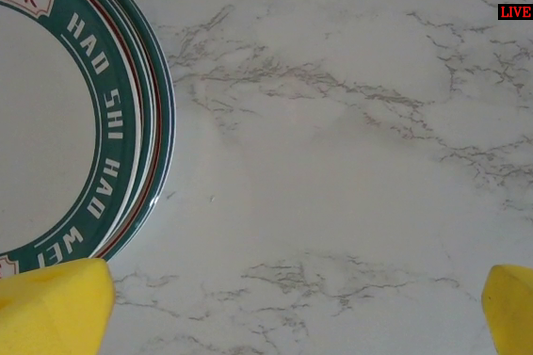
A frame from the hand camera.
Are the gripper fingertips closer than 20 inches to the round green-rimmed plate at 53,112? Yes.
